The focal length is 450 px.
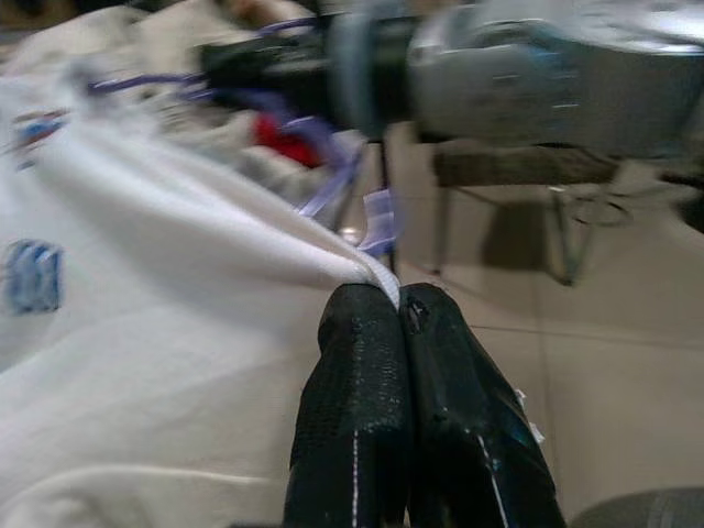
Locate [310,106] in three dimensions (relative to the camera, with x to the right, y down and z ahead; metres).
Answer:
(-0.024, -0.083, 0.231)

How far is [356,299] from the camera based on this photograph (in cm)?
8.4

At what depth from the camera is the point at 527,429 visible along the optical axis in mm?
61

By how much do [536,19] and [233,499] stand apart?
0.620 ft

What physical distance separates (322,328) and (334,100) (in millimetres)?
167

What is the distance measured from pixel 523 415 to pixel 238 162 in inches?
10.85

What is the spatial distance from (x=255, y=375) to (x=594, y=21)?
6.79 inches

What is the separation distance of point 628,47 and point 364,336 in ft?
0.52

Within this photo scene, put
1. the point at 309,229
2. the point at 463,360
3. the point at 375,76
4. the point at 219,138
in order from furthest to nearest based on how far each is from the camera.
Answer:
the point at 219,138, the point at 375,76, the point at 309,229, the point at 463,360

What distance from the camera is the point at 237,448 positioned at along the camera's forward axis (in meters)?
0.10

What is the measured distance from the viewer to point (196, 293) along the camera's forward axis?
11.8 cm

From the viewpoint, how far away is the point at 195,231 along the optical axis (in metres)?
0.12

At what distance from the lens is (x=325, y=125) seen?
239mm

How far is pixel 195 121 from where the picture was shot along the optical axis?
1.233 ft

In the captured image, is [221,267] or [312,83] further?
[312,83]

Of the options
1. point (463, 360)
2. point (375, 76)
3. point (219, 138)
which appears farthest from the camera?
point (219, 138)

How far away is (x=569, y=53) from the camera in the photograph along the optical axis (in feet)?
0.55

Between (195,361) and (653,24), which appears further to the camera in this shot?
(653,24)

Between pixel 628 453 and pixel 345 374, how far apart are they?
0.97 metres

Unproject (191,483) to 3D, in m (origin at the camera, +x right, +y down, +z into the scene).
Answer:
(-0.038, 0.050, 0.103)

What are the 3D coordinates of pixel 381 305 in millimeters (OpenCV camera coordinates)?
(5, 7, 82)

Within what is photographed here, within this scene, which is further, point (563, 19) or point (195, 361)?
point (563, 19)

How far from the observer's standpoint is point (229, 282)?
0.11 metres
